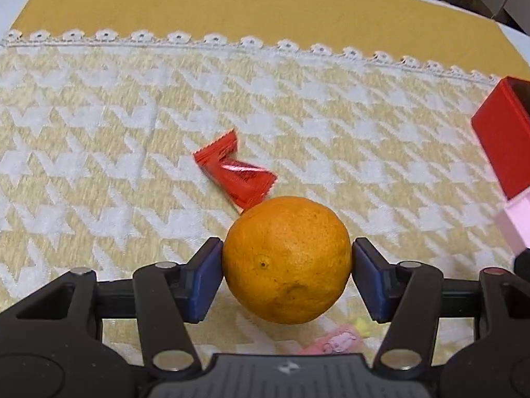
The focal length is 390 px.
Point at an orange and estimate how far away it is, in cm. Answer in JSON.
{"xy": [287, 255], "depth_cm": 13.0}
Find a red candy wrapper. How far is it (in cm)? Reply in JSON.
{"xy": [246, 183], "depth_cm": 24.8}
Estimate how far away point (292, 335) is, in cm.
20.9
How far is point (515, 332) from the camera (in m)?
0.060
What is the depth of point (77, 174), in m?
0.237
